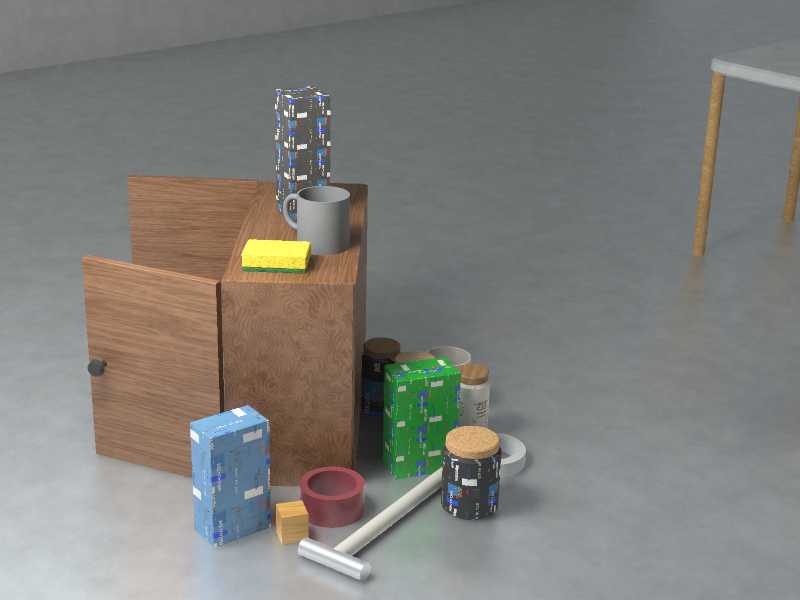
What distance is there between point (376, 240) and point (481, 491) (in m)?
1.239

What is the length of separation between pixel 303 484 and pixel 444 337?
2.301 ft

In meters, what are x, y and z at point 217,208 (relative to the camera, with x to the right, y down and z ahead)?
(-0.335, -0.168, 2.457)

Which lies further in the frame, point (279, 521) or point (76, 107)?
point (76, 107)

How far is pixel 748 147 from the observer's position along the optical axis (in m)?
3.973

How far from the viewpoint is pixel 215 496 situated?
192.5 centimetres

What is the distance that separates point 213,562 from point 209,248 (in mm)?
743

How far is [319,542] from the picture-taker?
6.479 ft

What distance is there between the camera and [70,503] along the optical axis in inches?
81.05

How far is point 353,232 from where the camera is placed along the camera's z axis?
2197 mm

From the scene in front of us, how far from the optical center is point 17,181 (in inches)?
138.38

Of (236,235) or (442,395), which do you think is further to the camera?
(236,235)

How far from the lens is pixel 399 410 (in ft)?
6.890

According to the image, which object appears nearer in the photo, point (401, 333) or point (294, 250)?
point (294, 250)

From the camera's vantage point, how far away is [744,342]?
8.768 feet

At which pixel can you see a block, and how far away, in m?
(292,522), 1.955 m

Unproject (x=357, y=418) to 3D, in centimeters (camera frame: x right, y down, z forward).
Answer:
(-7.1, 19.7, 222.5)

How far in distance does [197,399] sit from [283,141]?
45.5 centimetres
